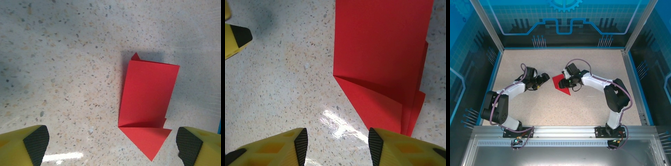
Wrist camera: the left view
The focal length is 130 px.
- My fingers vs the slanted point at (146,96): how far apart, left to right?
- Right 5.0cm.
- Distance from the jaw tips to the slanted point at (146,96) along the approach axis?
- Around 10.0cm.
